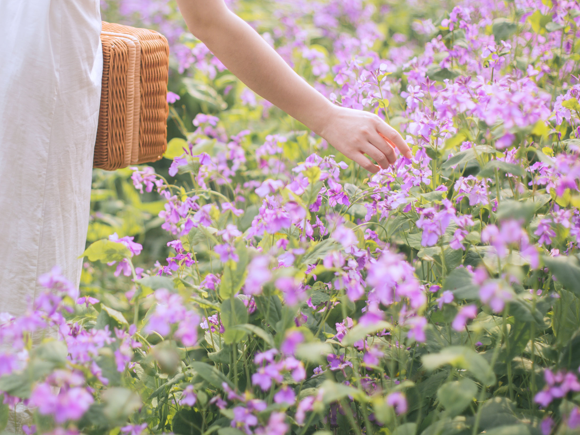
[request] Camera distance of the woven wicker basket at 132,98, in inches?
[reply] 56.3 inches.
